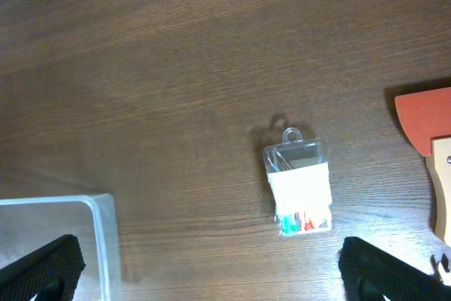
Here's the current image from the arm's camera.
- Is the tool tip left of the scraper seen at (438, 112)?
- yes
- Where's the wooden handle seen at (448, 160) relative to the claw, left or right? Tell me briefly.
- Easy: right.
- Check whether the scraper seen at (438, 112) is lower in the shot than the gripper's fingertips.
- No.
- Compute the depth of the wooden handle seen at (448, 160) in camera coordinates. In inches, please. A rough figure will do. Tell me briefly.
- Around 12 inches.
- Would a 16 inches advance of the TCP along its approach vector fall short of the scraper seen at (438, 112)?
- no
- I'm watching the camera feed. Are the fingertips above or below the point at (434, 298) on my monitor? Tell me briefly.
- The fingertips appear above the point at (434, 298) in the picture.
